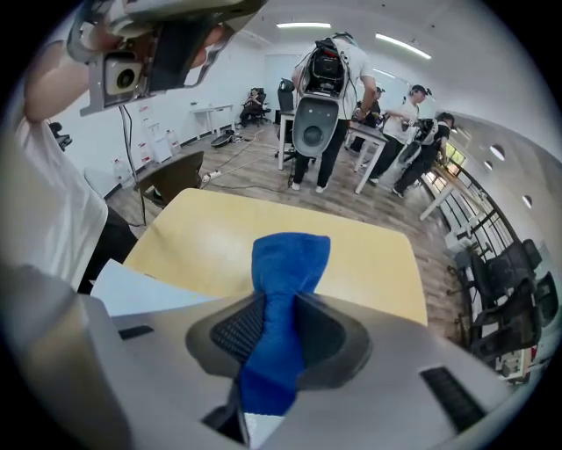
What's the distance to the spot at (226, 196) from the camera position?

311 millimeters

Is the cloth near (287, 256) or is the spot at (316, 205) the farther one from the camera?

the spot at (316, 205)

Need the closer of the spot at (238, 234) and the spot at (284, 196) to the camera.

the spot at (238, 234)

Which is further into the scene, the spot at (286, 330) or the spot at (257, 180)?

the spot at (257, 180)

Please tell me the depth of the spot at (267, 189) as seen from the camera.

1565 millimeters

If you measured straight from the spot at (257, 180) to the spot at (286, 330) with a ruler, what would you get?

1736 millimeters

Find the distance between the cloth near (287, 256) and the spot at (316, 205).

1451 millimeters

